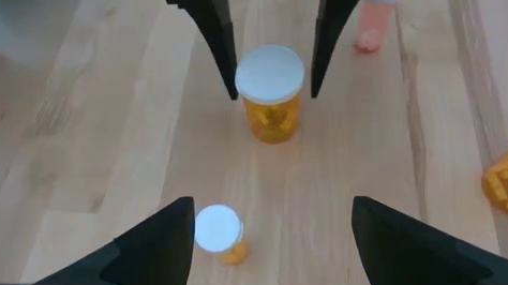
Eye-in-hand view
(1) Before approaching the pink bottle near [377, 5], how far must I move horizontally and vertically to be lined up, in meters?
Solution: 0.089 right / 0.071 up
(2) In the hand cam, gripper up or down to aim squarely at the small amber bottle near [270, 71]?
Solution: up
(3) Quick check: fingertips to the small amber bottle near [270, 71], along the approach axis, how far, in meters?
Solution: 0.133
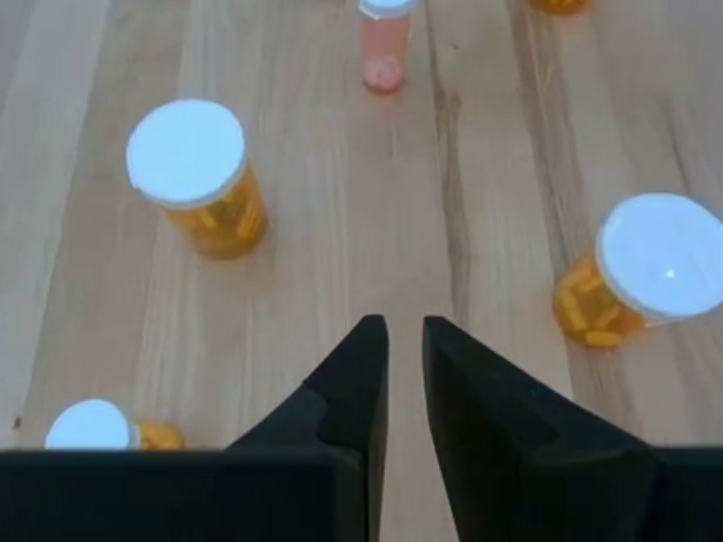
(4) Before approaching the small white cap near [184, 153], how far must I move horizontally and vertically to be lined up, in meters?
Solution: 0.074 left / 0.021 up
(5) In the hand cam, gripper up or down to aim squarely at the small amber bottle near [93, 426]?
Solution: down
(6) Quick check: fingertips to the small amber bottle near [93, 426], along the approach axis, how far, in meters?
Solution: 0.040
